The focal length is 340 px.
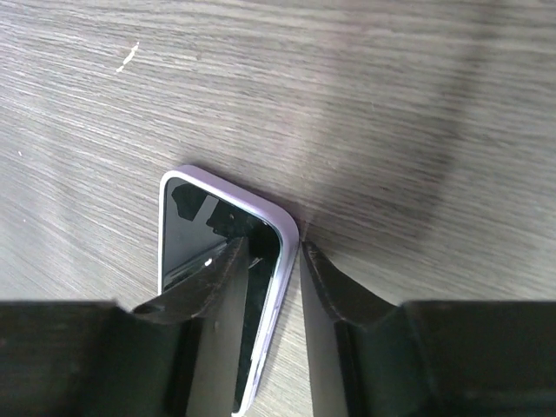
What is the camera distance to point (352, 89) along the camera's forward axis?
0.117 metres

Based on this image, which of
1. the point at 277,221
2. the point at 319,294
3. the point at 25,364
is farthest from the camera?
the point at 277,221

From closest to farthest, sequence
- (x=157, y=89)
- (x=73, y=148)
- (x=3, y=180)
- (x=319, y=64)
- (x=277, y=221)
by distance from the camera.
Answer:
(x=319, y=64), (x=277, y=221), (x=157, y=89), (x=73, y=148), (x=3, y=180)

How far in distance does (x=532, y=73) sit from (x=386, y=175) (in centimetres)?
5.0

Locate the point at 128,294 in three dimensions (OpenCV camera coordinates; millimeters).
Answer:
(-112, 64, 251)

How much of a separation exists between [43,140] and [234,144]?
16.8 centimetres

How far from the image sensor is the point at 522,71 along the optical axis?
9.2 cm

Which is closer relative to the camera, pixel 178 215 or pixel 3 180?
pixel 178 215

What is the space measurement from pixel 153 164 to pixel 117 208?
0.177ft

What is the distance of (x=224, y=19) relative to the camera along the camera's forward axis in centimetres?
13.2

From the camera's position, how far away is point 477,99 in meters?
0.100

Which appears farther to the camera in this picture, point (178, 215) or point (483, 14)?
point (178, 215)

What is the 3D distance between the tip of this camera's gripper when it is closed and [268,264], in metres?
0.007

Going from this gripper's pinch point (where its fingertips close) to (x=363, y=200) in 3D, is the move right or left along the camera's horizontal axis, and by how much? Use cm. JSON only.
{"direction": "right", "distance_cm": 3.5}

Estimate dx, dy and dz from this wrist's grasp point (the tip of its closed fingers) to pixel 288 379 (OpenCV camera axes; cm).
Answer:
(0.8, 7.9, 4.2)

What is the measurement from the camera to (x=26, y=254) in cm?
32.8

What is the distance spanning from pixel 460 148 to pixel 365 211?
40 mm

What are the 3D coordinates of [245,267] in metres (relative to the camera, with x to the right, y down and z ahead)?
(-0.014, 0.024, 0.137)

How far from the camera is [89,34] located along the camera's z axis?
17.4 centimetres

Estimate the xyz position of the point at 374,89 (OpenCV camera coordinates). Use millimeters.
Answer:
(32, -40, 113)

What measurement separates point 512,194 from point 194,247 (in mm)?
135

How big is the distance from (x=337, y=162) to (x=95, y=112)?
14.7 centimetres

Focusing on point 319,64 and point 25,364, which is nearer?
point 25,364

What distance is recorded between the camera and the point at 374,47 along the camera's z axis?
10.9cm

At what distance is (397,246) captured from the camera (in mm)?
129

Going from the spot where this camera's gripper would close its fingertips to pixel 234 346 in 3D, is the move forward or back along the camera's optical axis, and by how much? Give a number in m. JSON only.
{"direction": "back", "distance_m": 0.046}

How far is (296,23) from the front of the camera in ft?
0.388
